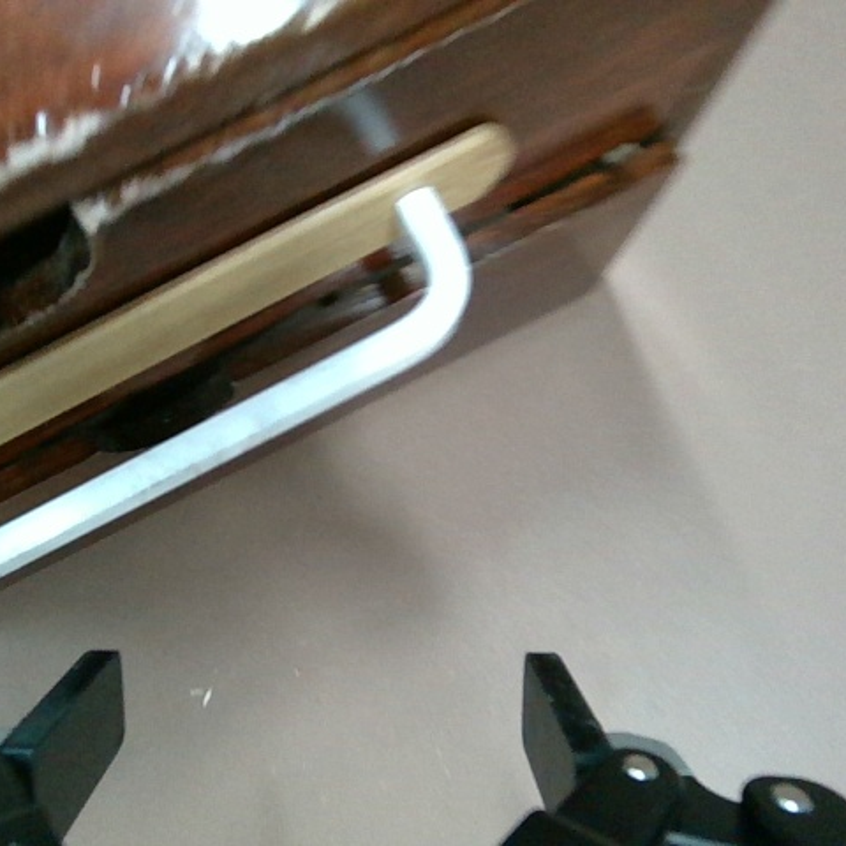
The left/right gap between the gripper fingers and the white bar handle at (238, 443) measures 1.6cm to the left.
